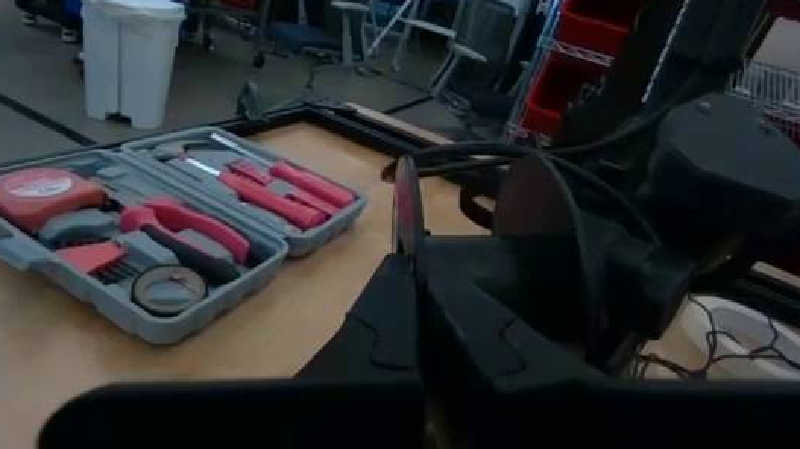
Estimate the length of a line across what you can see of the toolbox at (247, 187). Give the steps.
Actual span ≈ 20.6 cm
Opposite edges: (142, 139), (342, 231)
Apparent span = sqrt((342 - 142)^2 + (231 - 139)^2) = 220 px
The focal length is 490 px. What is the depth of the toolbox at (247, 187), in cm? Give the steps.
Distance from the camera = focal length * actual span / apparent span = 490 * 20.6 / 220 = 45.9 cm
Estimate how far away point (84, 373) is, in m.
0.246
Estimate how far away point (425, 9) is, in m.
4.978
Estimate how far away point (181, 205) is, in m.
0.374
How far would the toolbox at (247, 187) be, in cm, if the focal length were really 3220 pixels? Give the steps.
Distance from the camera = focal length * actual span / apparent span = 3220 * 20.6 / 220 = 301.5 cm
